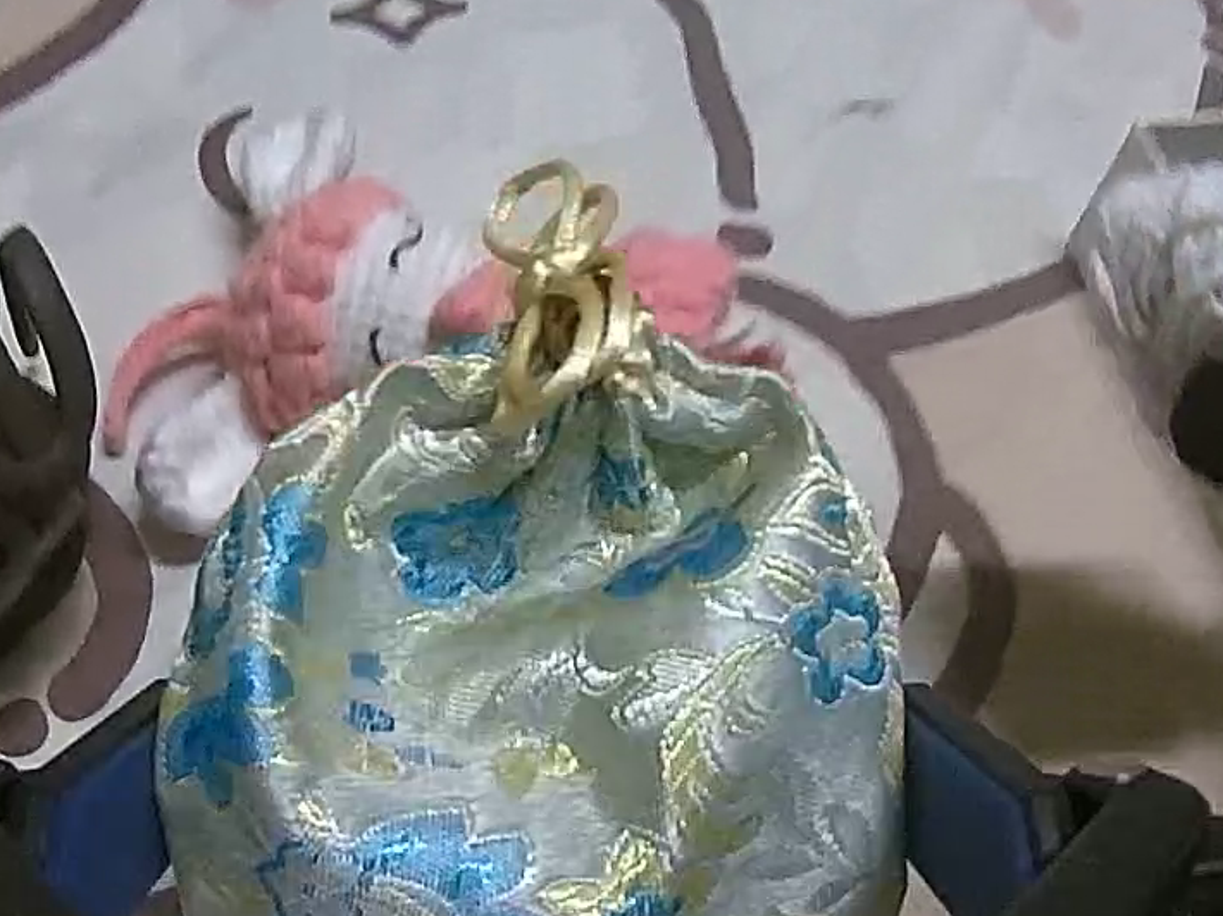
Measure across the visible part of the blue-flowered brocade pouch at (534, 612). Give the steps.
Physical size ≈ 7.3 cm
Opposite edges: (197, 612), (898, 612)
Size in pixels = 898 - 197 = 701 px
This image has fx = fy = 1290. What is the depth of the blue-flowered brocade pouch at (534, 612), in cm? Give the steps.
Distance from the camera = focal length · physical size / size in pixels = 1290 · 7.3 / 701 = 13.4 cm
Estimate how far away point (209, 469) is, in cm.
24.5
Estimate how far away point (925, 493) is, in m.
0.286
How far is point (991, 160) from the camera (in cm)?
35.5
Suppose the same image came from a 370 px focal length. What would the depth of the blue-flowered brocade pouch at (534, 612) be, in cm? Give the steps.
Distance from the camera = focal length · physical size / size in pixels = 370 · 7.3 / 701 = 3.9 cm
